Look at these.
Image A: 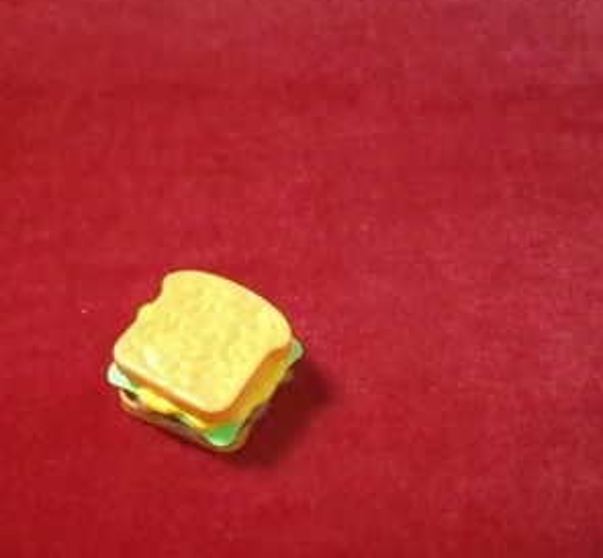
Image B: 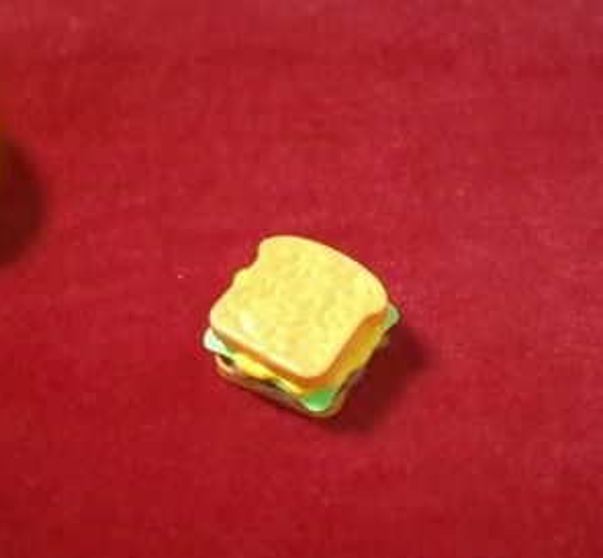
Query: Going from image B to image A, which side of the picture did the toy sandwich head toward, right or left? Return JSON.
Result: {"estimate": "left"}
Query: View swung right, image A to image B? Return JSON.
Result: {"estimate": "no"}
